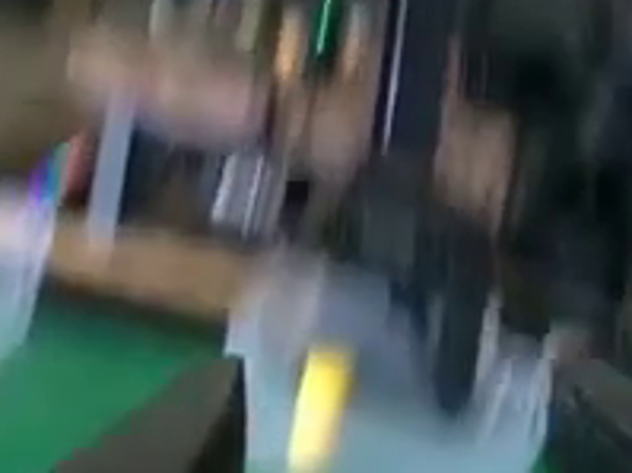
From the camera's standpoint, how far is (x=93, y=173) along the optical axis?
1.922 meters

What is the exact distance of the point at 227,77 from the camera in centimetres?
184.9

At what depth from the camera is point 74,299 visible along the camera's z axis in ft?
2.519

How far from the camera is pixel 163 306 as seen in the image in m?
0.784

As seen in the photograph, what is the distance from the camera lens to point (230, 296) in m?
0.825

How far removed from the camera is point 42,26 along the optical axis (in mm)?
4617

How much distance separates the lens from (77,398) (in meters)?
0.660

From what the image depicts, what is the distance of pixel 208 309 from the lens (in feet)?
2.597

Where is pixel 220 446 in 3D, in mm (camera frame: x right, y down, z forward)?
(-8, 17, 84)

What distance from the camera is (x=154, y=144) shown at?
1900mm
